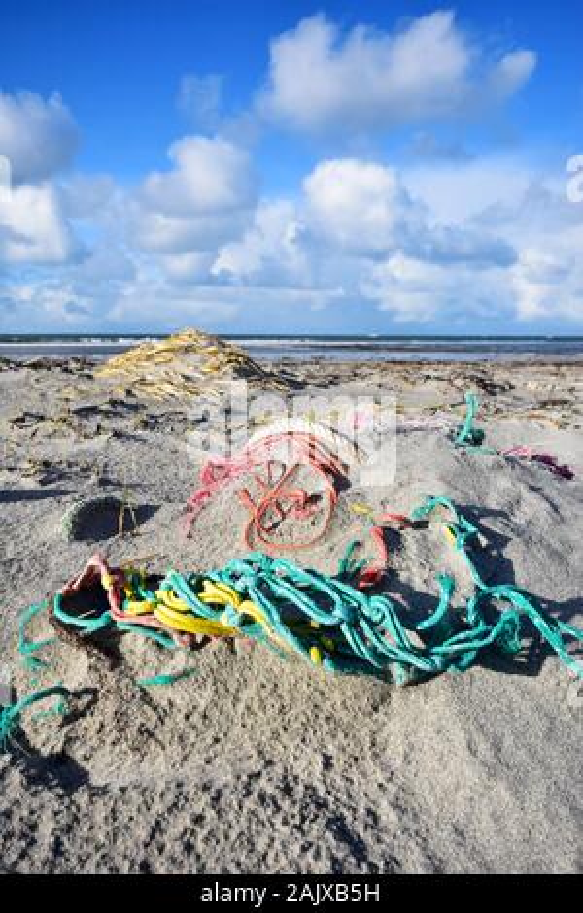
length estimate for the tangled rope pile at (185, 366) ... 0.85 m
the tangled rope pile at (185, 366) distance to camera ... 4.82 m
